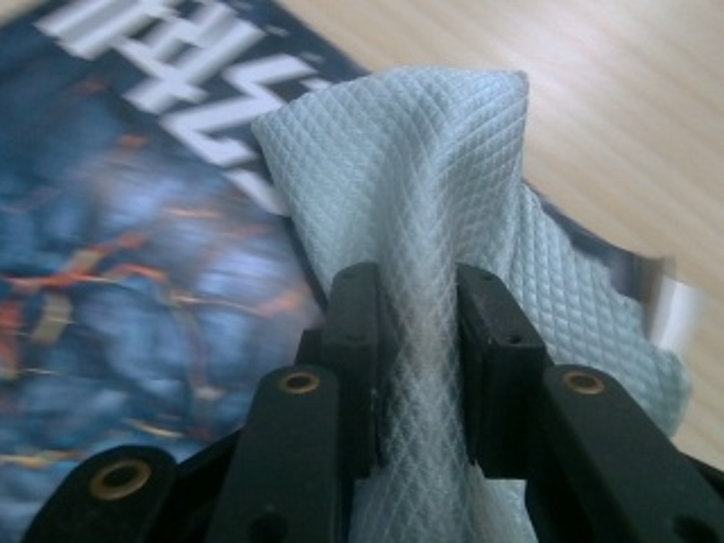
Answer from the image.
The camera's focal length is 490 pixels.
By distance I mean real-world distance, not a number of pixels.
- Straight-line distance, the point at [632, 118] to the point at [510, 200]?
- 10.0 cm
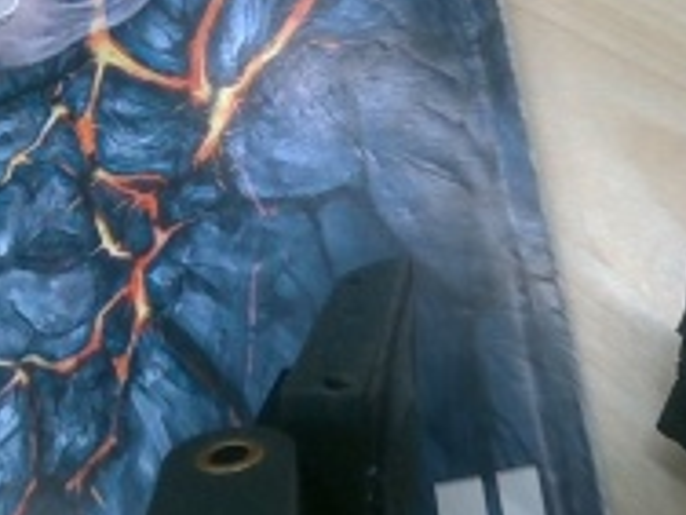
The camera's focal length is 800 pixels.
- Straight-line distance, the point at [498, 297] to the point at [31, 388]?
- 7.3 cm
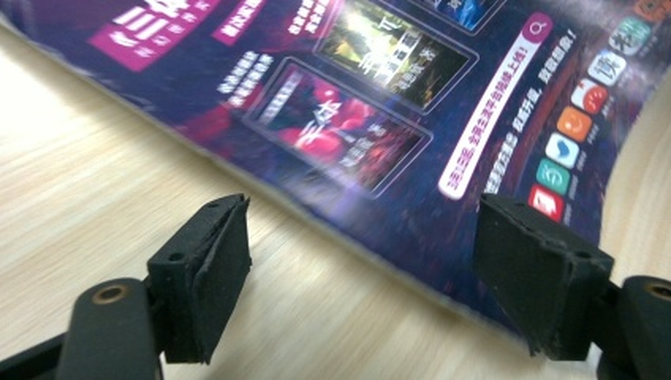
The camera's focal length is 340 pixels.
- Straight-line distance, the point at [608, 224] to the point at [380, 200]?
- 10.1 cm
